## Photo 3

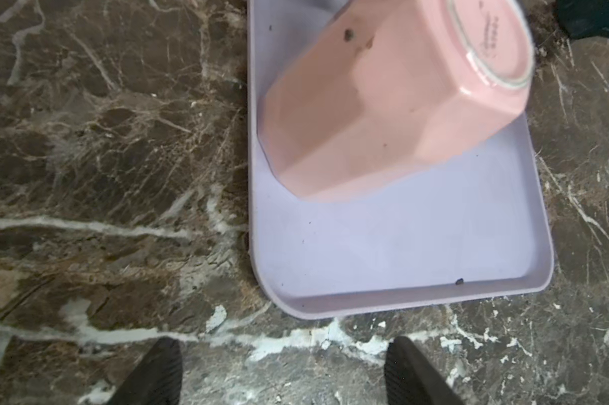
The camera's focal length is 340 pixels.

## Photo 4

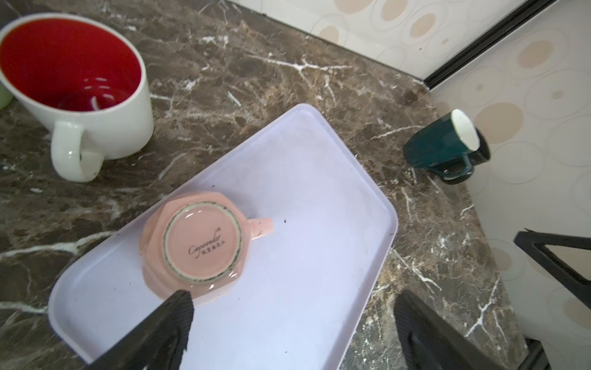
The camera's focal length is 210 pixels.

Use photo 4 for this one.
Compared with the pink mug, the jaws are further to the right in the image.
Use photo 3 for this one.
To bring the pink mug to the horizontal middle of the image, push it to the left.
